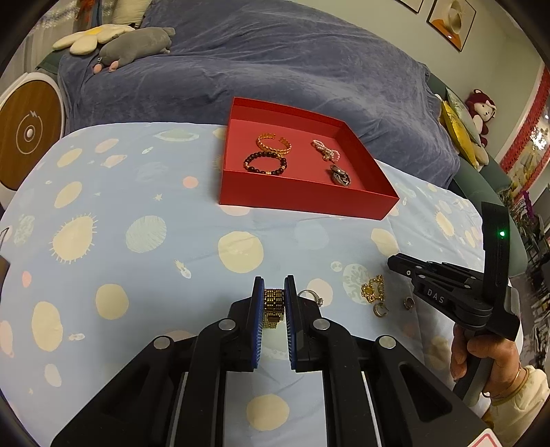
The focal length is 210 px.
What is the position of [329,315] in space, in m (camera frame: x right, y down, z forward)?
(0.052, 0.081, 0.190)

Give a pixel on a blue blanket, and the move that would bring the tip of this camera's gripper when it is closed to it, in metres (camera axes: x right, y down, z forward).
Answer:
(275, 69), offset (-0.003, -0.775, 0.639)

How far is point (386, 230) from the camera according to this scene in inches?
11.46

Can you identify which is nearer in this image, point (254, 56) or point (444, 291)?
point (444, 291)

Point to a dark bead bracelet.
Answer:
(265, 163)

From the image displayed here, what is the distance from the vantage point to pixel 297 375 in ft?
0.488

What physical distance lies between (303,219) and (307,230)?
0.054 ft

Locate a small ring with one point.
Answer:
(409, 303)

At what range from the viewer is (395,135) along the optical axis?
81.2cm

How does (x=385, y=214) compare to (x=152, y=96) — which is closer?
(x=385, y=214)

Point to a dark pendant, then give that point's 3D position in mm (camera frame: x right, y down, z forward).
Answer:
(340, 177), at (103, -85, 322)

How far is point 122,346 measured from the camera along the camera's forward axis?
0.122 m

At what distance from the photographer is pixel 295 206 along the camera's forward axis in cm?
25.6

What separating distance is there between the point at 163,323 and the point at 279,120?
1.306ft

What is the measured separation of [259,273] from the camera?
7.88 inches

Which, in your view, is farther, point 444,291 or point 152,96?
point 152,96

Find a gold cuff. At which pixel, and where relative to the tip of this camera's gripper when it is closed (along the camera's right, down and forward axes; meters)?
(273,143), offset (-0.004, -0.189, 0.221)

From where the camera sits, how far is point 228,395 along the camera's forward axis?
12.5cm

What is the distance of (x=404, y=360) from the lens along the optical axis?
4.9cm

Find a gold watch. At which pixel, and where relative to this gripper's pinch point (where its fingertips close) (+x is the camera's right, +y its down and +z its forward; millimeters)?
(274, 306), offset (-1, 7, -18)

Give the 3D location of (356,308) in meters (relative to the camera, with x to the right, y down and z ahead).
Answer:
(0.085, 0.081, 0.202)

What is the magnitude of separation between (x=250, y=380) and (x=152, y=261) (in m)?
0.137

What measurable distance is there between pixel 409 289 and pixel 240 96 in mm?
789
